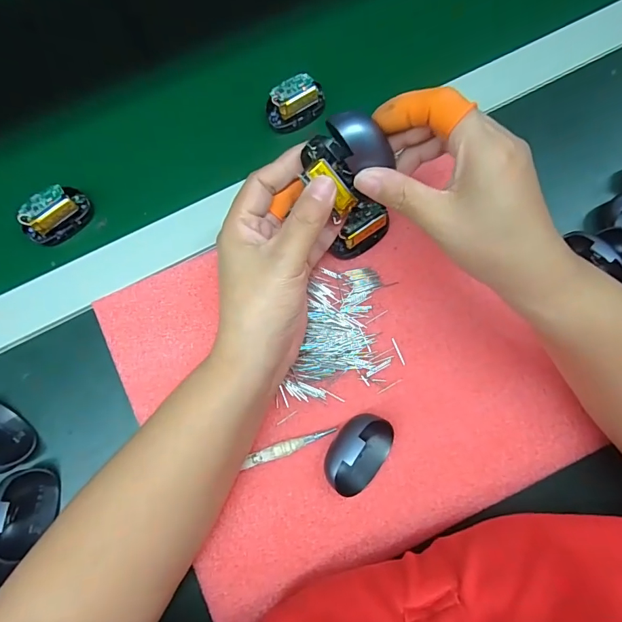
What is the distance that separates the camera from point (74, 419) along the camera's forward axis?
0.329 meters

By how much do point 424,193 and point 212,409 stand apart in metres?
0.172

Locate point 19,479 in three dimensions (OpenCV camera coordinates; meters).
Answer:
(-0.206, 0.119, 0.298)

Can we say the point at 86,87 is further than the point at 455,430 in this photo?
Yes

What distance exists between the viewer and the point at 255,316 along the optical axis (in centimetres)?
24.3

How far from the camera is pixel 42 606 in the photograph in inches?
8.90

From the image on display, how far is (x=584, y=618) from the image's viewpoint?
0.175m

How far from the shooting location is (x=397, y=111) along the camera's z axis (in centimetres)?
24.1

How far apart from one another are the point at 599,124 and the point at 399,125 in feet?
0.876

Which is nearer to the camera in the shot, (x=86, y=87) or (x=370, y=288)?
(x=370, y=288)

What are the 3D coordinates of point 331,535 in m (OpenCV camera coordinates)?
(0.015, 0.160, 0.301)

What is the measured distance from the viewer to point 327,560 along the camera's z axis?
0.976 ft

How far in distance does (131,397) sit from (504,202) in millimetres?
280

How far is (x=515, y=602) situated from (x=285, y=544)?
0.515ft

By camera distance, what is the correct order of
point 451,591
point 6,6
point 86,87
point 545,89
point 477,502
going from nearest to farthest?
1. point 451,591
2. point 477,502
3. point 545,89
4. point 6,6
5. point 86,87

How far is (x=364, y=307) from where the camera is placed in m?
0.330

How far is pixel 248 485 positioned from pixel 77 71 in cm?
53.1

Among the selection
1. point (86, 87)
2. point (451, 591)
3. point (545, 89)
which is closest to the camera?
point (451, 591)

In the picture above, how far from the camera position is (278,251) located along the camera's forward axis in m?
0.244

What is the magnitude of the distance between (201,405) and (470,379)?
7.96 inches

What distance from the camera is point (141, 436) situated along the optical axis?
0.253 meters

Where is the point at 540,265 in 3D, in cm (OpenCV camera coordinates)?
(12.4, -2.5, 22.7)

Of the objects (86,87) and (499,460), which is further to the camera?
(86,87)
